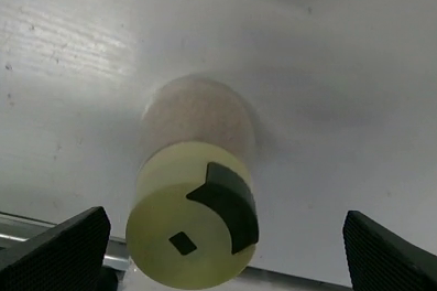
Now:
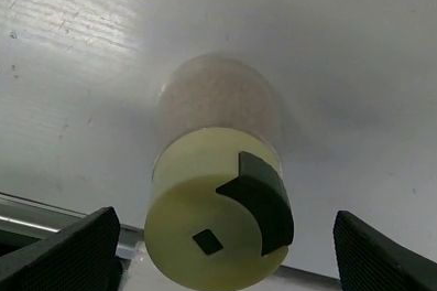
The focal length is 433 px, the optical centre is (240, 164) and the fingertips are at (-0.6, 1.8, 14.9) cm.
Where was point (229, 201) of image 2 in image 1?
[199, 206]
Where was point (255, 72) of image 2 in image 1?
[231, 90]
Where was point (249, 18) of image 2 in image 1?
[222, 42]
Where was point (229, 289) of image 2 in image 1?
[204, 286]
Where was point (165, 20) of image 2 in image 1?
[146, 47]
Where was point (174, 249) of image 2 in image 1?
[153, 251]
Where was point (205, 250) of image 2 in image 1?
[181, 251]
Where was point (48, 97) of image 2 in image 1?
[42, 121]
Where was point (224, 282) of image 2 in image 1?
[199, 280]
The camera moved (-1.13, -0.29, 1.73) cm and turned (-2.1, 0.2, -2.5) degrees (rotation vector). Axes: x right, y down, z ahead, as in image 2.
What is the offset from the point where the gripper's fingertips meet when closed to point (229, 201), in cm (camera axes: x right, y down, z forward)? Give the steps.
Same point in image 1: (199, 206)
Lens distortion: small
With the camera's turn undone = (199, 206) rotated by (2.1, -0.2, 2.5) degrees = (196, 188)
Shift in x = 196 − 229 = -33 px
Pixels from centre = 196 − 240 = -44 px
Depth = (focal length × move right − pixels from centre × move ahead) ÷ shift = (433 × (-1.13) − (-44) × 1.73) ÷ (-33) = (-489.29 − (-76.12)) ÷ (-33) = -413.17 ÷ (-33) = 12.5 cm
Right of the camera = (x − centre x) × depth ÷ focal length = (229 − 240) × 12.5 ÷ 433 = -0.3 cm
Down from the camera = (y − centre y) × depth ÷ focal length = (201 − 164) × 12.5 ÷ 433 = 1.1 cm
Offset = (right, down, depth) − fingertips = (-0.3, 1.1, 12.5) − (-0.6, 1.8, 14.9) = (0.3, -0.7, -2.4) cm
Would closing now pinch that exact spot? no
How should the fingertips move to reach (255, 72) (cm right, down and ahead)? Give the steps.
Same point in image 1: (231, 90)
Lens distortion: small
With the camera's turn undone = (231, 90) rotated by (2.1, -0.2, 2.5) degrees = (233, 73)
Shift in x = 233 − 255 = -22 px
Pixels from centre = 233 − 240 = -7 px
Depth = (focal length × move right − pixels from centre × move ahead) ÷ shift = (433 × (-1.13) − (-7) × 1.73) ÷ (-22) = (-489.29 − (-12.11)) ÷ (-22) = -477.18 ÷ (-22) = 21.7 cm
Right of the camera = (x − centre x) × depth ÷ focal length = (255 − 240) × 21.7 ÷ 433 = 0.8 cm
Down from the camera = (y − centre y) × depth ÷ focal length = (72 − 164) × 21.7 ÷ 433 = -4.6 cm
Offset = (right, down, depth) − fingertips = (0.8, -4.6, 21.7) − (-0.6, 1.8, 14.9) = (1.4, -6.4, 6.8) cm
Would closing now pinch that exact spot? no
